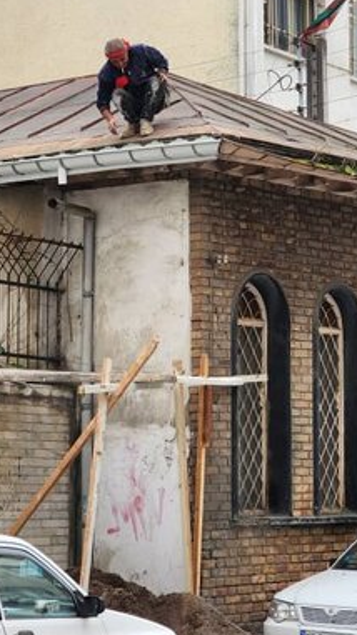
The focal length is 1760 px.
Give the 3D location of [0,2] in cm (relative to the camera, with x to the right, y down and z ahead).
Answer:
(-247, -438, 2438)

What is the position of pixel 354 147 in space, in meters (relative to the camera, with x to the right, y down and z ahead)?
(1.82, -1.76, 18.18)

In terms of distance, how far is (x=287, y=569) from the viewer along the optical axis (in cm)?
1662

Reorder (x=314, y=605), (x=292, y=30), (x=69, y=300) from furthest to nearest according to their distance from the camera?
(x=292, y=30) → (x=69, y=300) → (x=314, y=605)

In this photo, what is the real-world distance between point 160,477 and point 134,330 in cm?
141

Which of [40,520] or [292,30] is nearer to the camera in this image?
[40,520]

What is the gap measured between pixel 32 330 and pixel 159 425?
1652 millimetres

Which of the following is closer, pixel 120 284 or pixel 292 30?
pixel 120 284

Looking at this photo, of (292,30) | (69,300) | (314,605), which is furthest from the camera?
(292,30)

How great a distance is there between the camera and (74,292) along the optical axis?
1658 cm

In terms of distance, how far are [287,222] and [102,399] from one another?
146 inches

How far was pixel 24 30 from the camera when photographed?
24.0 m

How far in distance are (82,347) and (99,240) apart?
1.03 m

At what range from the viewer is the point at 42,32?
23.8 m

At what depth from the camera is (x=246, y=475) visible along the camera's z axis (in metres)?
16.6

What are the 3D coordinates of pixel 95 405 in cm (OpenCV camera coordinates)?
(-74, 79, 1570)

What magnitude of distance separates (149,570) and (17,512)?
1.30 metres

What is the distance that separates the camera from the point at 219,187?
628 inches

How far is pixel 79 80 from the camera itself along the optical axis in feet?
65.4

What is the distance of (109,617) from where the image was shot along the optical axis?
10.8m

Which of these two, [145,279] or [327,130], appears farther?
[327,130]

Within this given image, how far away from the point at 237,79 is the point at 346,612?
398 inches

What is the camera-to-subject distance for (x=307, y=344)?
56.2 ft
